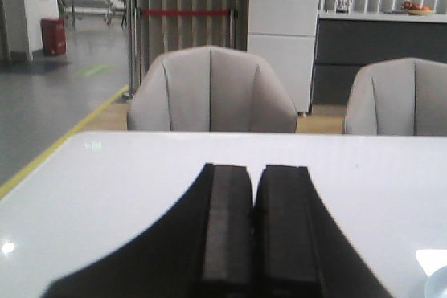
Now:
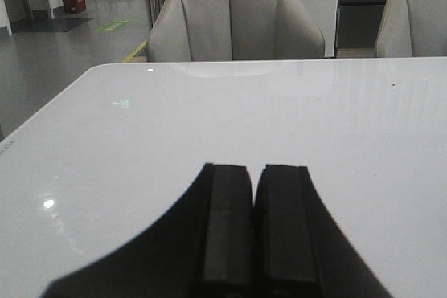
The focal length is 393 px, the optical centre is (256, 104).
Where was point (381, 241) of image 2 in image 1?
out of view
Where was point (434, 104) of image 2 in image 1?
[392, 190]
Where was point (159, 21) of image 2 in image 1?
[142, 89]
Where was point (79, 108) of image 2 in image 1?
[60, 182]
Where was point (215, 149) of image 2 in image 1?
hidden
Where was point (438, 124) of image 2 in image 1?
[394, 212]
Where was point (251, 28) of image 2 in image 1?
[229, 97]
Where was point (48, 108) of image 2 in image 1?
[30, 181]
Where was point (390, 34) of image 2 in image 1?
[357, 112]
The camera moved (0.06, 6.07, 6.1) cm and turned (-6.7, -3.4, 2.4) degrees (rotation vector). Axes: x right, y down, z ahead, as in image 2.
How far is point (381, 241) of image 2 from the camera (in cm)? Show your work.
Match in image 1: out of view, so can't triangulate
Depth by eye ≈ 36.3 cm
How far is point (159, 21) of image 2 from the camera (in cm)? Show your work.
Match in image 1: (142, 89)
Lens distortion: small
Corrected for the turn = (142, 89) rotated by (6.7, 3.4, -2.4) degrees = (164, 47)
Disparity in y = 47 - 21 = 26 px
Pixels from centre = 47 - 104 = -57 px
Depth = (focal length × move down - pixels from centre × move ahead) / disparity = (393 × 6.07 - (-57) × 6.1) / 26 = (2385.51 - (-347.7)) / 26 = 2733.21 / 26 = 105.1 cm
